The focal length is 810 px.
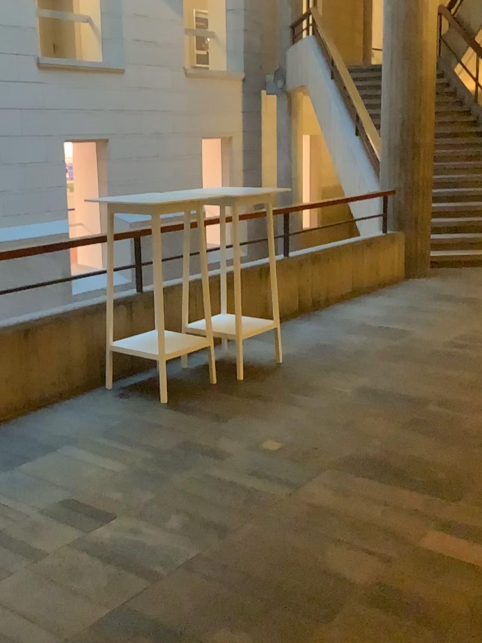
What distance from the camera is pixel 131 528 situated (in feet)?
10.6

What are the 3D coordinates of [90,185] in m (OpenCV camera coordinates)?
(-0.88, -0.79, 4.64)

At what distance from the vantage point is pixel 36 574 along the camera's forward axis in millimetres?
2899

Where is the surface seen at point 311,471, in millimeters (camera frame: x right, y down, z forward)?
(317, 683, 3774)

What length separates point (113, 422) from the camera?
4.46m

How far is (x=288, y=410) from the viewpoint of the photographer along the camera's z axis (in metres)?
4.57

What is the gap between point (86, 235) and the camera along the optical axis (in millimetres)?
4653

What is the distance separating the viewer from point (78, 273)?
4730 millimetres

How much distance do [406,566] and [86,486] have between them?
144 cm

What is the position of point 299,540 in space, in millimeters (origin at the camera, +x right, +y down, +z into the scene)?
(220, 827, 3148)

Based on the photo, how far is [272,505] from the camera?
3441 millimetres

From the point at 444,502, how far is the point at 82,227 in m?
2.49

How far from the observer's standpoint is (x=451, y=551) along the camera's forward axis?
306 cm

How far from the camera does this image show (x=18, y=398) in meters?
4.59
